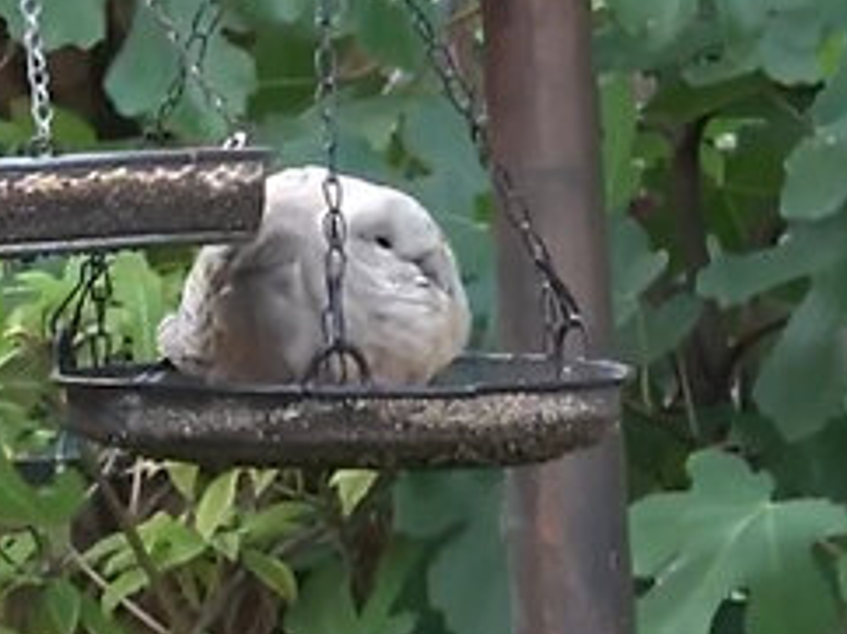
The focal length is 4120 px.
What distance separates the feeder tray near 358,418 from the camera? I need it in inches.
71 inches
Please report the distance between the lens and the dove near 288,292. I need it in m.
1.92 metres
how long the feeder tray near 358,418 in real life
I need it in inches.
10 inches
